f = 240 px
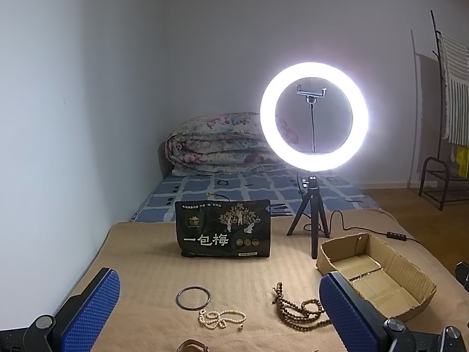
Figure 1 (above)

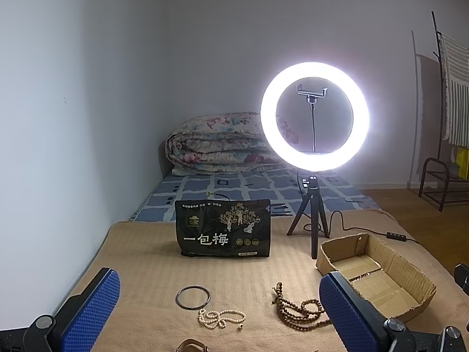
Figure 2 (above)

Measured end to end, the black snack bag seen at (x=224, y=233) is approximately 9.3 inches.
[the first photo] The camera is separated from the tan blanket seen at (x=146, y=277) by 21.3 inches.
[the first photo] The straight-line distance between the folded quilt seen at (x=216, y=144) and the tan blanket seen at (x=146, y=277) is 36.5 inches.
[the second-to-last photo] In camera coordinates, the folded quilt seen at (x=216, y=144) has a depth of 51.3 inches.
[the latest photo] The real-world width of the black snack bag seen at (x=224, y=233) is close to 5.7 inches.
